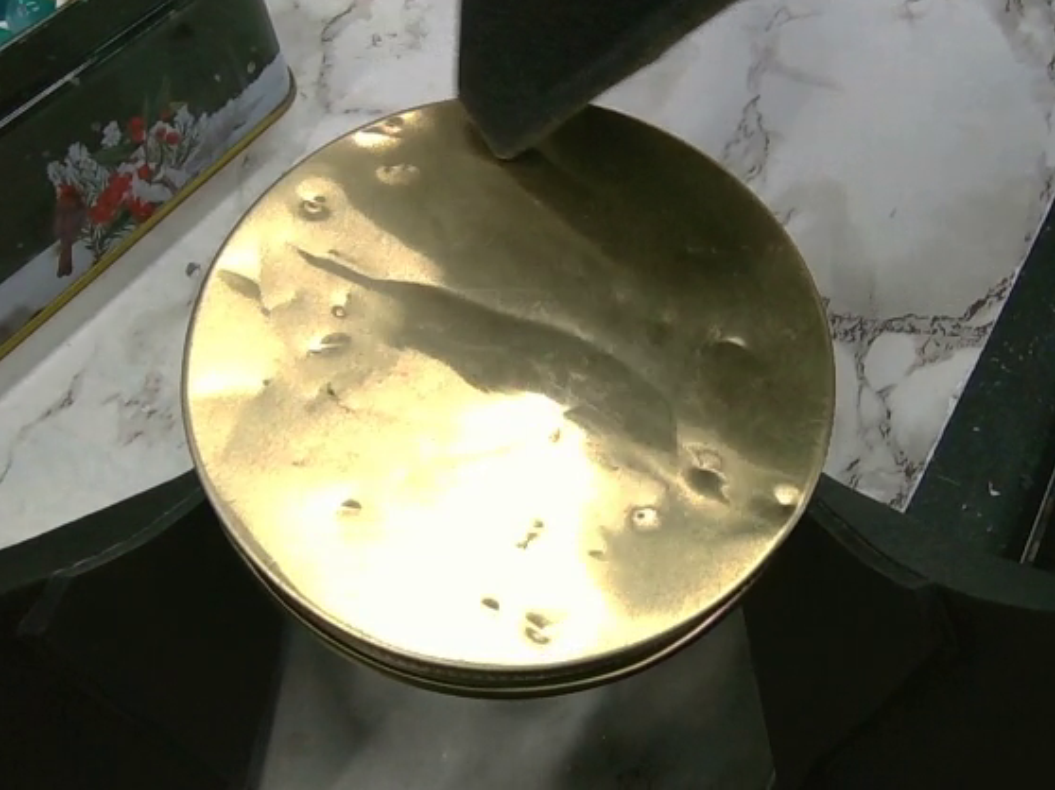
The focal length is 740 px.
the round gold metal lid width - 79 millimetres
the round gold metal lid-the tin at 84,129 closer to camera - The round gold metal lid
